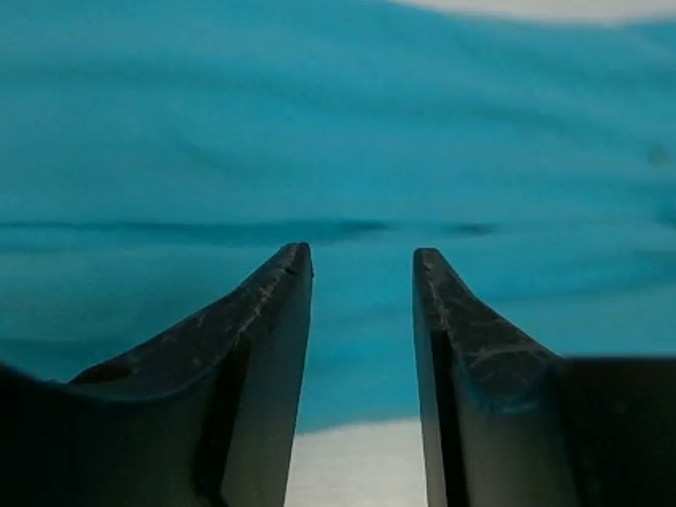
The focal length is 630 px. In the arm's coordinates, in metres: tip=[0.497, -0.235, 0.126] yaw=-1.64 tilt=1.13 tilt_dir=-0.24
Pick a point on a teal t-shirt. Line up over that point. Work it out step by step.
Teal t-shirt: pixel (362, 103)
Spot straight below the gripper: (286, 286)
Gap right in the picture ≈ 0.029 m
Gap up in the picture ≈ 0.075 m
Picture right, in the arm's axes = (cos(yaw), sin(yaw)) = (cos(-1.64), sin(-1.64)) = (-0.069, -0.998)
Picture up, in the arm's axes = (-sin(yaw), cos(yaw)) = (0.998, -0.069)
Move = gap right × picture right + gap up × picture up = 0.029 × (-0.069, -0.998) + 0.075 × (0.998, -0.069) = (0.073, -0.034) m
Goal = tip + move = (0.497, -0.235) + (0.073, -0.034) = (0.570, -0.269) m
Length of the move = √(0.073² + (-0.034)²) = 0.081 m
Already lined up (within 0.02 m)? 0.081 ≥ 0.02, so no
